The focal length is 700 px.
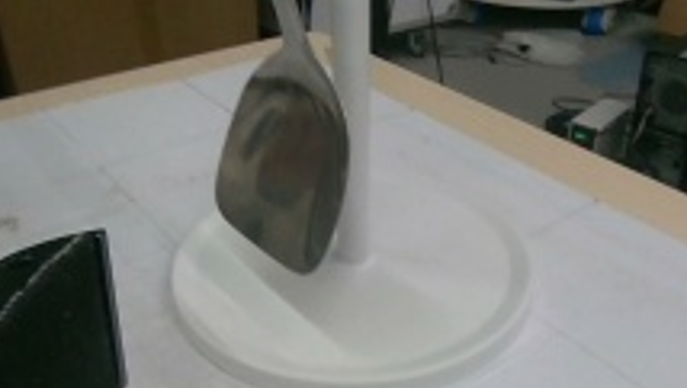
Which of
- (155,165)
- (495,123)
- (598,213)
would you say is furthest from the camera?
(495,123)

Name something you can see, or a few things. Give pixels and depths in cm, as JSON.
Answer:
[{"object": "spoon", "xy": [287, 165], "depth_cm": 32.4}]

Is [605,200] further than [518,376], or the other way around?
[605,200]

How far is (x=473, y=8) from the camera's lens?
3.374m

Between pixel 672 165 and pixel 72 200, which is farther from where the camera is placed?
pixel 672 165

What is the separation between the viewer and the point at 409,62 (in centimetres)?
286.3

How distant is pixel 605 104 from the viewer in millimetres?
2014

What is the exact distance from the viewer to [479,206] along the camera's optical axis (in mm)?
457

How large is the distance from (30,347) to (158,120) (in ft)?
1.887

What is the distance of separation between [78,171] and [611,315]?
0.391 metres

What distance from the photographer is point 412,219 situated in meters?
0.443

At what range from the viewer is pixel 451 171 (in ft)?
1.717

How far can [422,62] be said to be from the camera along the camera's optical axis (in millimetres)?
2865

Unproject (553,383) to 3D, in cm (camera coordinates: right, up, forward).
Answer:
(10.3, -9.2, 33.2)

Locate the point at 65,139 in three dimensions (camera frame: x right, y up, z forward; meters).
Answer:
(-0.227, 0.044, 0.585)

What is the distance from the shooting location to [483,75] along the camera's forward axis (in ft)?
9.060

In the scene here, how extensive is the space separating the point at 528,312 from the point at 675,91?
1.546m

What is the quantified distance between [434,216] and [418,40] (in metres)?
2.659
